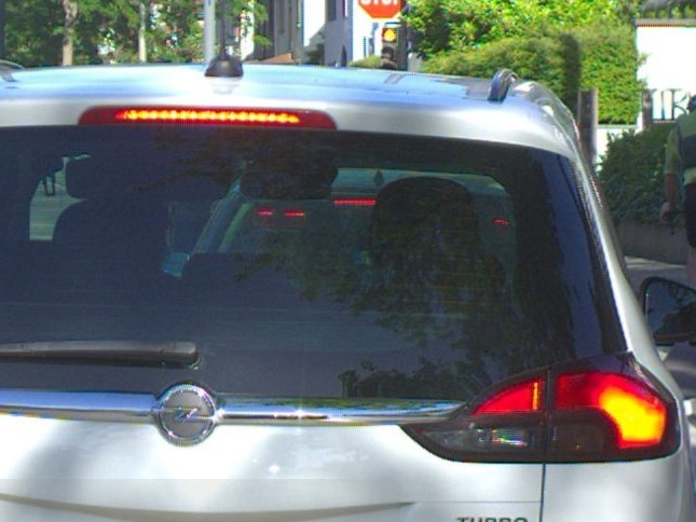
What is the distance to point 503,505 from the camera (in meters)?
6.25

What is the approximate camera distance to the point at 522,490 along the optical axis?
6.23 metres

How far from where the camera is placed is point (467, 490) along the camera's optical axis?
6.27 meters

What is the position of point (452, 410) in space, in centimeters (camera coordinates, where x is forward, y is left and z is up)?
(626, -18, -25)

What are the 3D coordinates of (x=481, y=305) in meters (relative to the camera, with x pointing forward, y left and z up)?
(6.32, -0.23, -0.08)

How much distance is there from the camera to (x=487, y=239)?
21.2 ft

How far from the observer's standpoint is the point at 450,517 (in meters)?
6.22

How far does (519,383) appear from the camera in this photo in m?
6.28

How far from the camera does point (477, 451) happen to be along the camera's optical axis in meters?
6.26

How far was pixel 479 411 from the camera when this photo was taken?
20.6ft

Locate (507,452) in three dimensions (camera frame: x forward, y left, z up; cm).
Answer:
(633, -27, -32)

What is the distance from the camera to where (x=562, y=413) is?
6.31m
